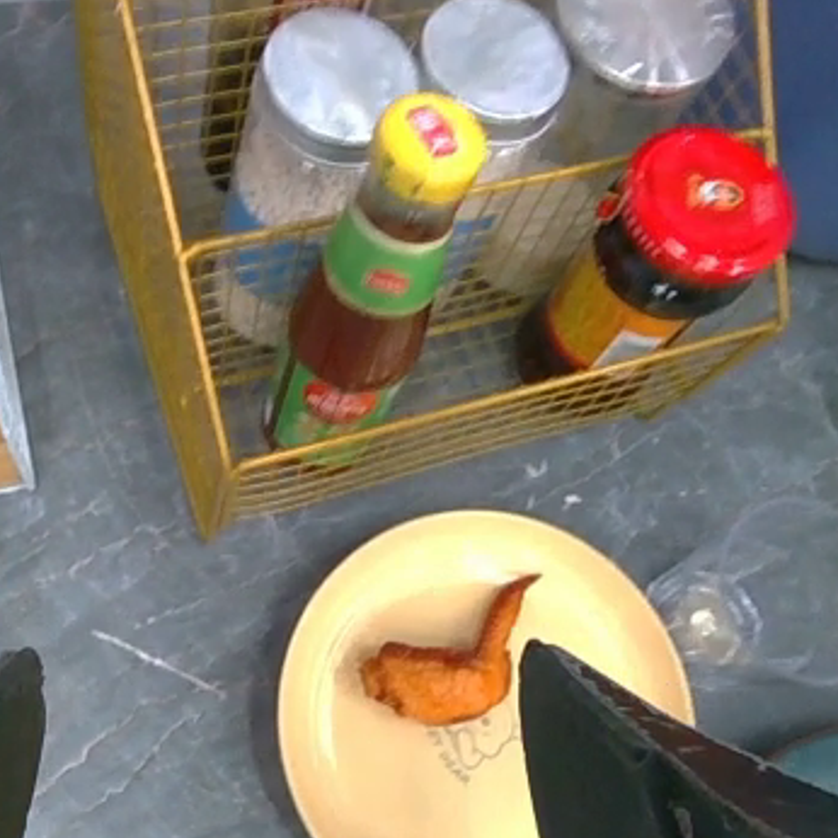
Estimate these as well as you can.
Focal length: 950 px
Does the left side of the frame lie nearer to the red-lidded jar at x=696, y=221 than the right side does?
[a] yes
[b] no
b
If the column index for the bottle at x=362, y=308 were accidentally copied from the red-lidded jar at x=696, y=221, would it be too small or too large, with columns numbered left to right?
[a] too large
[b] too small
a
